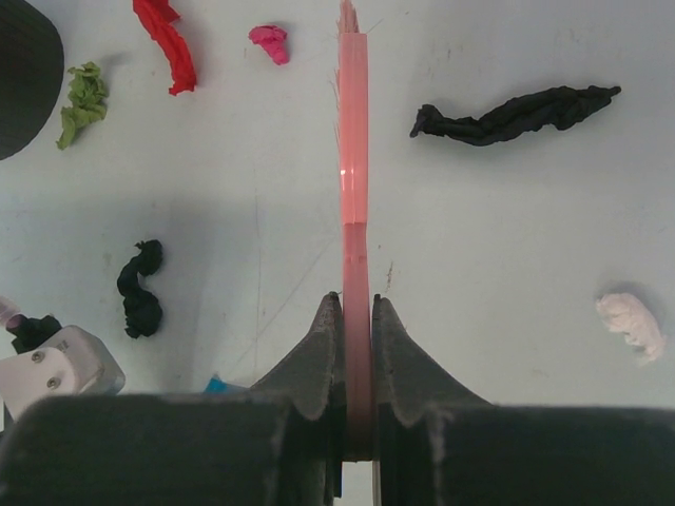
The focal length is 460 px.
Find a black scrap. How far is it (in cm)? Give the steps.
Position in the image: (561, 105)
Endpoints: (412, 130), (607, 105)
Size in the image = sqrt((607 - 412)^2 + (130 - 105)^2) = 197 px
Real size: about 13.7 cm
Depth = focal length * real size / size in the image = 460 * 13.7 / 197 = 32.0 cm
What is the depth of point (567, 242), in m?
0.314
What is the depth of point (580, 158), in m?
0.319
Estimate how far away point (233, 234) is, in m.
0.397
